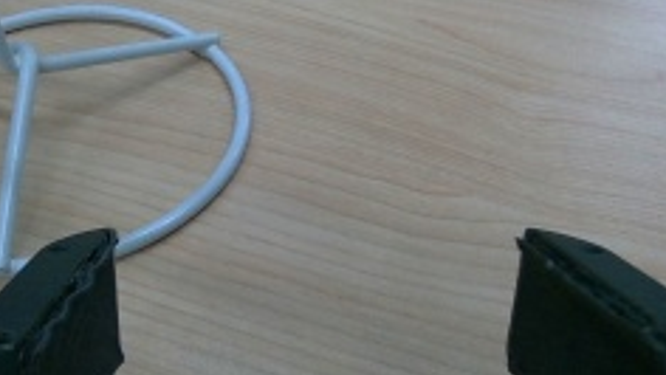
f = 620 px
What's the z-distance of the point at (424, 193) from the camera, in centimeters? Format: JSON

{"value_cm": 20.3}

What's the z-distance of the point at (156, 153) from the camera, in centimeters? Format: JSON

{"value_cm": 20.4}

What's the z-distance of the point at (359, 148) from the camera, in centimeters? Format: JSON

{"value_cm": 21.5}

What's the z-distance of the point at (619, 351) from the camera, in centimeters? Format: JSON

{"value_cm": 7.7}

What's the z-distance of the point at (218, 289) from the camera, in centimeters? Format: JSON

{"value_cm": 17.0}

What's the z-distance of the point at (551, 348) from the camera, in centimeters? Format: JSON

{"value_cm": 9.2}

